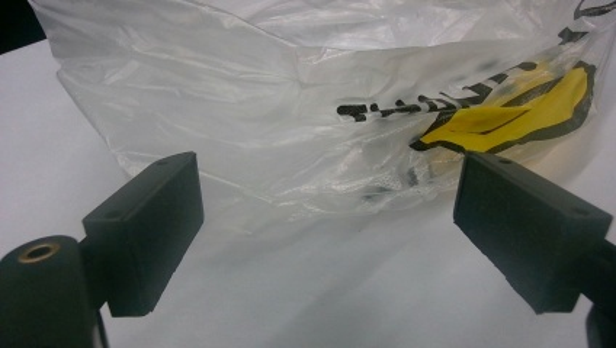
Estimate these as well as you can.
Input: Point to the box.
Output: This photo doesn't show any box.
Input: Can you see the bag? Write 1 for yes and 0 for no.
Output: 1
